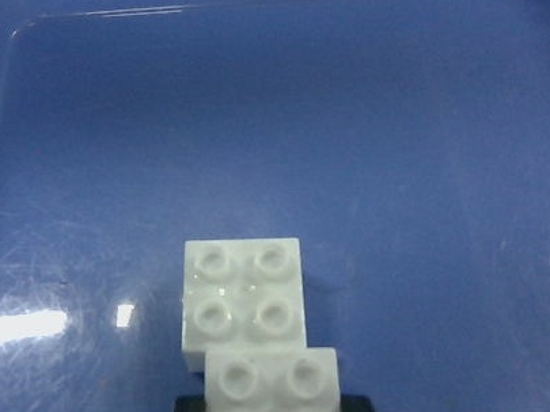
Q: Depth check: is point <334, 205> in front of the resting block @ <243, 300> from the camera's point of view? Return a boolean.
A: False
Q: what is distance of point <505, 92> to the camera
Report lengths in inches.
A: Close to 8.8 inches.
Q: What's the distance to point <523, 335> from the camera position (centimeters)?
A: 18.1 centimeters from the camera.
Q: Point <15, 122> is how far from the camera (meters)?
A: Roughly 0.218 meters.
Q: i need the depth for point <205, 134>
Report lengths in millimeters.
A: It's roughly 215 millimeters from the lens.
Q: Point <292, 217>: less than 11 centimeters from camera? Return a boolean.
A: False
